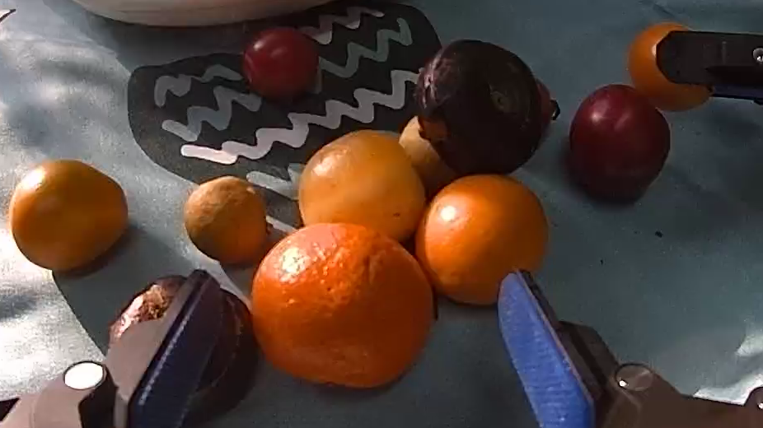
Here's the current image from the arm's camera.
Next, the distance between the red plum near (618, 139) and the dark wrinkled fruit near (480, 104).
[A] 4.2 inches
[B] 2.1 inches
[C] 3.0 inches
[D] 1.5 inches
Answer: [B]
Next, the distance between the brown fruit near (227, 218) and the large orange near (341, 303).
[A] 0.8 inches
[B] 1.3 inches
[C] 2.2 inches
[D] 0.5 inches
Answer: [C]
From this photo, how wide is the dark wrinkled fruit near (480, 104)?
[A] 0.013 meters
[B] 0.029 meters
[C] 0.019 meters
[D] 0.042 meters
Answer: [D]
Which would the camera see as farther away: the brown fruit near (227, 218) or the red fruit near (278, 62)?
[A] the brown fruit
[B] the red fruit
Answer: [B]
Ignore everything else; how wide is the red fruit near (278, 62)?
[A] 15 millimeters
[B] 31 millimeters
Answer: [B]
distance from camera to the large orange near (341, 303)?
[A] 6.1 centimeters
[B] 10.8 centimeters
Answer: [B]
